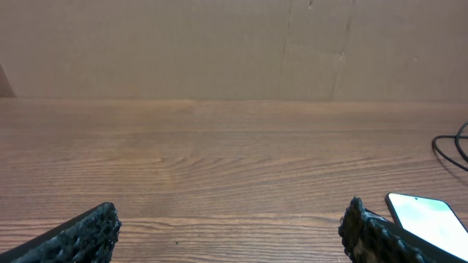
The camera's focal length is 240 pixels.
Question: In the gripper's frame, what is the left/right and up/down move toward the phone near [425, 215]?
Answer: 9.7 inches right and 6.2 inches down

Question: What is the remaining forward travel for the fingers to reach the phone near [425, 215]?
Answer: 6.0 inches

